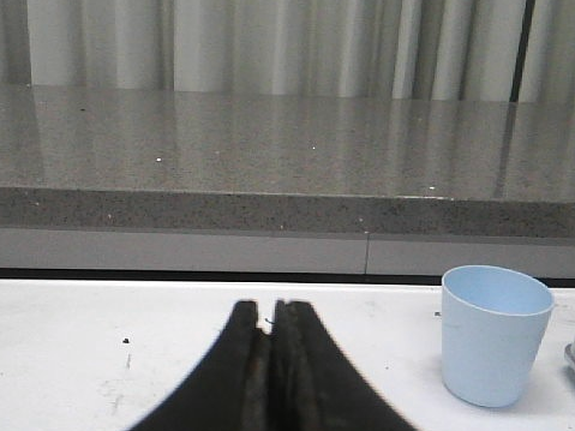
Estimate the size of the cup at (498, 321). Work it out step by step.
Real size ≈ 10.3 cm
Edge pixels: (498, 267), (498, 406)
Size in the image = 406 - 267 = 139 px
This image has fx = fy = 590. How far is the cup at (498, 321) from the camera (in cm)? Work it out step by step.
Depth = focal length · real size / size in the image = 590 · 10.3 / 139 = 43.7 cm
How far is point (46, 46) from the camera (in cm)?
110.2
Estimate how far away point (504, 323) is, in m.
0.391
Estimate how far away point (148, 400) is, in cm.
41.7
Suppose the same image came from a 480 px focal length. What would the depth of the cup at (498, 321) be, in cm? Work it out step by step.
Depth = focal length · real size / size in the image = 480 · 10.3 / 139 = 35.6 cm
